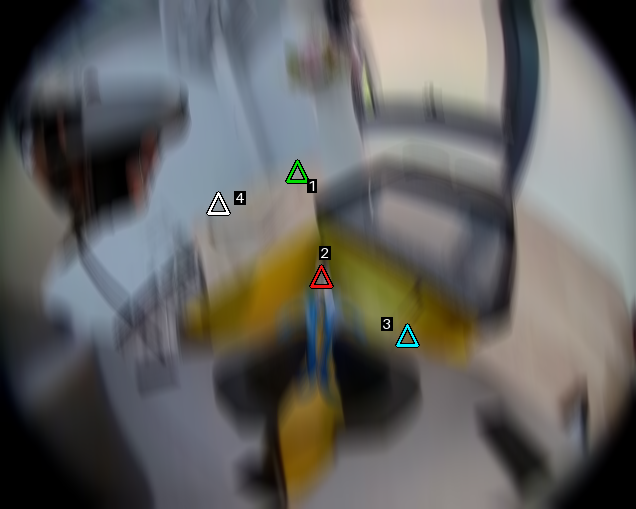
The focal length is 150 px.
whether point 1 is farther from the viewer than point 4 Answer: Nope
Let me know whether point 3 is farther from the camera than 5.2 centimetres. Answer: Yep
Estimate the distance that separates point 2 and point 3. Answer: 10.4 centimetres
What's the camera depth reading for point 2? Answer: 15.0 centimetres
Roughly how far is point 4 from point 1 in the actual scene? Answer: 124.9 centimetres
